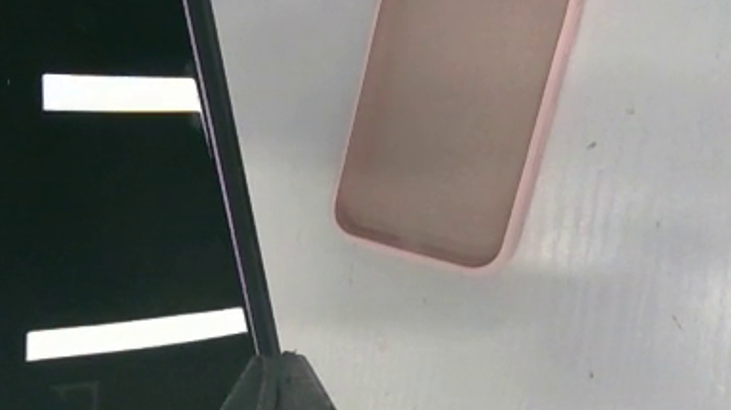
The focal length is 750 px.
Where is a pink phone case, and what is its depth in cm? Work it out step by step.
Position in the image: (460, 63)
Endpoints: (374, 28), (562, 74)
Apparent span = sqrt((562 - 374)^2 + (74 - 28)^2) = 194 px
True span ≈ 7.6 cm
Distance from the camera = focal length * true span / apparent span = 750 * 7.6 / 194 = 29.4 cm
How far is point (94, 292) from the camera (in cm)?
15.7
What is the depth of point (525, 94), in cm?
27.3
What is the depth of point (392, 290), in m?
0.304
